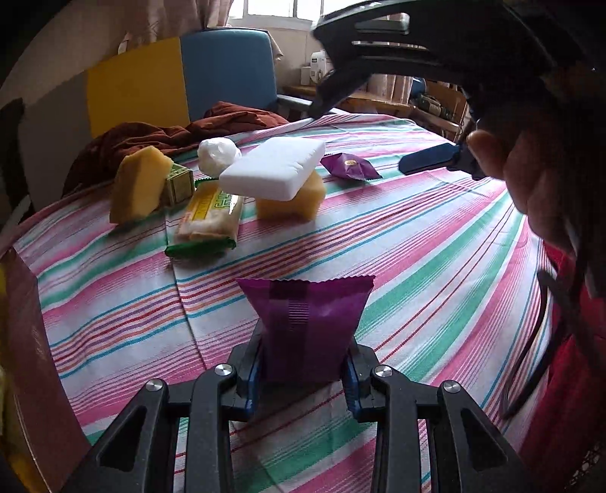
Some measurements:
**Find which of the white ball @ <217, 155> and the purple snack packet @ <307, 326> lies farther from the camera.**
the white ball

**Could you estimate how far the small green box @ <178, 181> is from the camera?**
roughly 20 centimeters

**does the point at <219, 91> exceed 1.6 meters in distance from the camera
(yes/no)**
no

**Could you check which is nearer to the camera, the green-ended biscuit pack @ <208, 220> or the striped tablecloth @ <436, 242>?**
the green-ended biscuit pack

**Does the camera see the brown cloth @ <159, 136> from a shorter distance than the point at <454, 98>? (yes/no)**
yes

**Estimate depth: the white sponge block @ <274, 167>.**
roughly 15 centimeters

